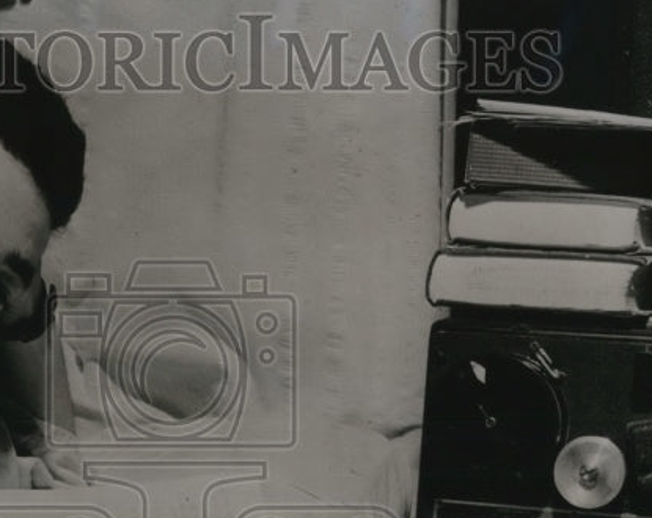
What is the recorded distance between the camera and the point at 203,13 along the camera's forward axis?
2114 millimetres

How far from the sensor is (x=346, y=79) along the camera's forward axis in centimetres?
213

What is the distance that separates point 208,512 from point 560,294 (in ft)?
1.85

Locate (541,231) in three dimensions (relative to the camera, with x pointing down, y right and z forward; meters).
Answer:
(-0.04, 0.29, 2.06)

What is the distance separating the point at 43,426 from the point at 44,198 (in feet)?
1.06

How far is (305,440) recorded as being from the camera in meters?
2.10

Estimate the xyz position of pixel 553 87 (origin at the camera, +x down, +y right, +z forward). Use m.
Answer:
(-0.24, 0.31, 2.15)

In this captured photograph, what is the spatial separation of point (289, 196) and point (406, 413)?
0.35 m

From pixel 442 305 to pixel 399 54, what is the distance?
1.17ft

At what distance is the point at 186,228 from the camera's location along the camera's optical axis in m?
2.11

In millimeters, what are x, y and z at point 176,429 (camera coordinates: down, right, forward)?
(239, -209, 2086)

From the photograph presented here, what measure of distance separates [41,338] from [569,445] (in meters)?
0.74

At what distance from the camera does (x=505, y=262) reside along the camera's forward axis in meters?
2.07

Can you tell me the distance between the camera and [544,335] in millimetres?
2046

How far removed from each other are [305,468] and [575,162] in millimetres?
557

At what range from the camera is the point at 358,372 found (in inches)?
83.6

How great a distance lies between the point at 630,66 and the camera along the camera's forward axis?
2.16 metres

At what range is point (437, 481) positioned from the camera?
81.4 inches
